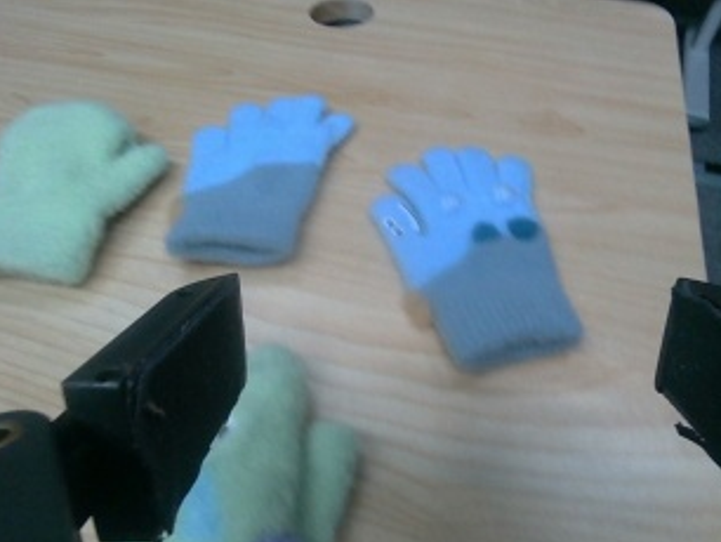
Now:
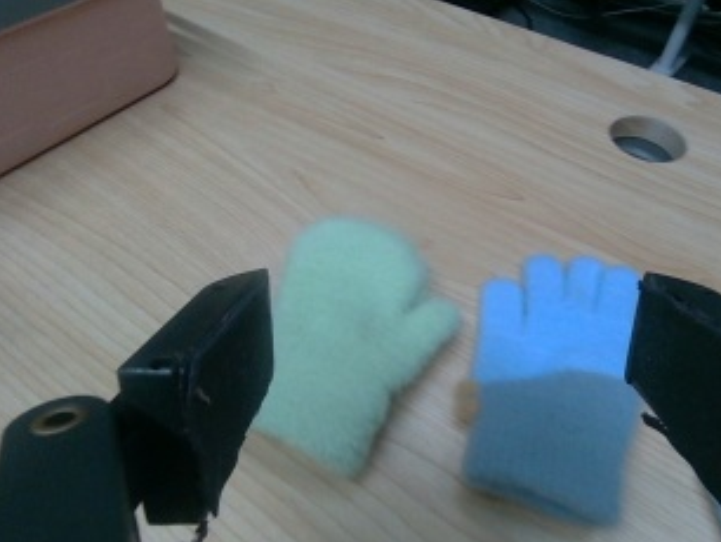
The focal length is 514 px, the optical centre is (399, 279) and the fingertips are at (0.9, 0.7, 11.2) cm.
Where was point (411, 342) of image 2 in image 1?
[118, 177]
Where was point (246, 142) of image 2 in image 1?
out of view
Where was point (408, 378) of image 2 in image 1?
[119, 202]
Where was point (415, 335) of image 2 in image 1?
[122, 172]
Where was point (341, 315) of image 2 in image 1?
[50, 170]
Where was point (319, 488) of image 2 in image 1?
[51, 302]
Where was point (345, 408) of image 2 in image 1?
[57, 231]
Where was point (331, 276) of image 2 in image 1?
[38, 146]
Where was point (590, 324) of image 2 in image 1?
[281, 136]
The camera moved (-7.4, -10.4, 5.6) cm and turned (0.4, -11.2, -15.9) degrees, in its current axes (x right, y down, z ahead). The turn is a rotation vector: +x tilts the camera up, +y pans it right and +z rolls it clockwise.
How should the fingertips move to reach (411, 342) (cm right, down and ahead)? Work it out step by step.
Same point in image 1: (118, 177)
Lens distortion: small
With the camera's turn undone = (118, 177) rotated by (-0.4, 11.2, 15.9) degrees = (271, 134)
Disparity in y = 134 - 342 = -208 px
Pixels from centre = 134 - 279 = -145 px
Depth = (focal length * move down - pixels from centre * move ahead) / disparity = (514 * (-10.4) - (-145) * 5.6) / (-208) = (-5345.6 - (-812)) / (-208) = -4533.6 / (-208) = 21.8 cm
Right of the camera = (x - centre x) * depth / focal length = (411 - 399) * 21.8 / 514 = 0.5 cm
Down from the camera = (y - centre y) * depth / focal length = (342 - 279) * 21.8 / 514 = 2.7 cm
From the fingertips = (right, down, depth) - fingertips = (0.5, 2.7, 21.8) - (0.9, 0.7, 11.2) = (-0.4, 2.0, 10.6) cm
Between the fingers? no
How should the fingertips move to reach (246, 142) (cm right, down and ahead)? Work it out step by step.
Same point in image 1: out of view, so can't triangulate
Estimated depth ≈ 32.2 cm
Right of the camera = (x - centre x) * depth / focal length = (246 - 399) * 32.2 / 514 = -9.6 cm
Down from the camera = (y - centre y) * depth / focal length = (142 - 279) * 32.2 / 514 = -8.6 cm
From the fingertips = (right, down, depth) - fingertips = (-9.6, -8.6, 32.2) - (0.9, 0.7, 11.2) = (-10.5, -9.3, 21.0) cm
Between the fingers? no
